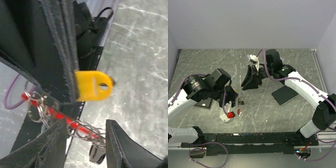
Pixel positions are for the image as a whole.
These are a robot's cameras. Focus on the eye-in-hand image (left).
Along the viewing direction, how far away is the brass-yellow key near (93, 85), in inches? about 6.6 inches
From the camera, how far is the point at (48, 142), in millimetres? about 103 millimetres
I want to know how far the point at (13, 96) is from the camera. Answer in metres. about 0.557 metres
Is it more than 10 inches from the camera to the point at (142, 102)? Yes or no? yes
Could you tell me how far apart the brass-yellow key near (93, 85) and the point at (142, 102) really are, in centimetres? about 29.9 centimetres
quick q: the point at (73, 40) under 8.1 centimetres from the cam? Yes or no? no
